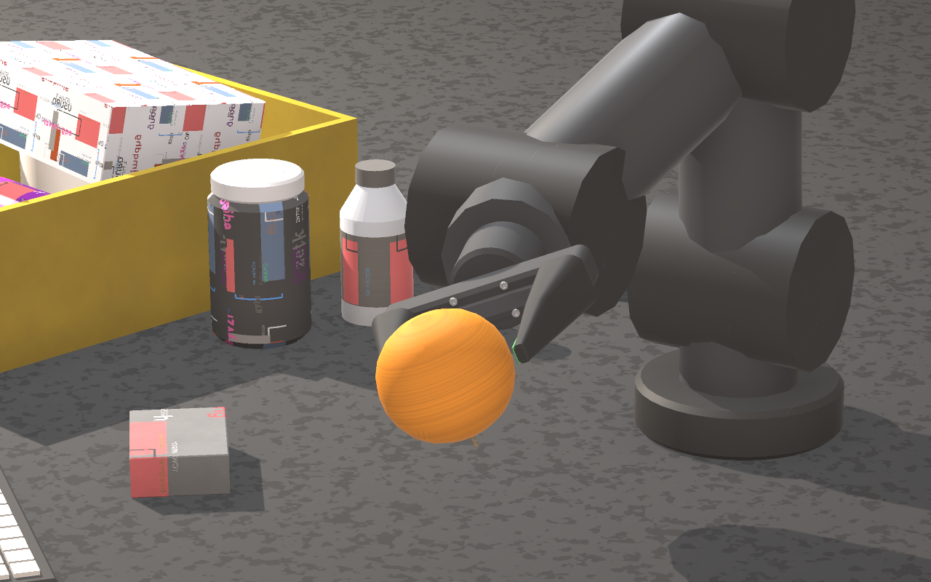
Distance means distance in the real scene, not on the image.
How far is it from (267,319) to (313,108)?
24.7 cm

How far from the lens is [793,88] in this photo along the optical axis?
2244mm

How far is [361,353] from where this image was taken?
8.329 feet

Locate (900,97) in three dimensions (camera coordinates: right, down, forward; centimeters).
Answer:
(39.7, -17.7, 318.0)

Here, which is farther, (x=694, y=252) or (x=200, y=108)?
(x=200, y=108)

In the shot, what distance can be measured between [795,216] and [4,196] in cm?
67.7

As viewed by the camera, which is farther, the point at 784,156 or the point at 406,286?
the point at 406,286

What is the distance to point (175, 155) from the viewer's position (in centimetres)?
261.2

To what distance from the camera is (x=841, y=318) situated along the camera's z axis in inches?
93.47

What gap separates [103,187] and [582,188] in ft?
1.588

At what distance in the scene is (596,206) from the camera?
2205 mm

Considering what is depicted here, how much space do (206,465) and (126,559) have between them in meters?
0.115

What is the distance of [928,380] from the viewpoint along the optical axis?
8.133 feet

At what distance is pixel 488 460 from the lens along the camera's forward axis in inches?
92.08

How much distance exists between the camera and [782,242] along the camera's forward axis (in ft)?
7.548

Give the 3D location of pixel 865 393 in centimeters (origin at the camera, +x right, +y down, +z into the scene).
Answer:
(28.2, 7.3, 245.4)

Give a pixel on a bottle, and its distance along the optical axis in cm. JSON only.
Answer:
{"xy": [374, 244], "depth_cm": 257.4}

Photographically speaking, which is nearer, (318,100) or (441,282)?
(441,282)

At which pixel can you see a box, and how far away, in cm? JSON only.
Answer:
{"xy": [114, 108], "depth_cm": 255.7}
